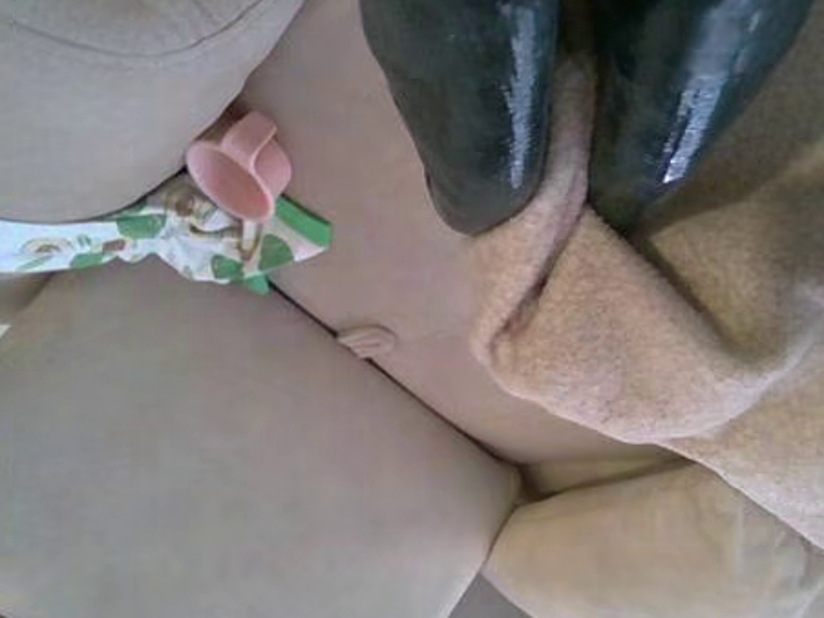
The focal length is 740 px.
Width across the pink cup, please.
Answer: 69mm
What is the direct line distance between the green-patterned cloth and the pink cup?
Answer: 149mm
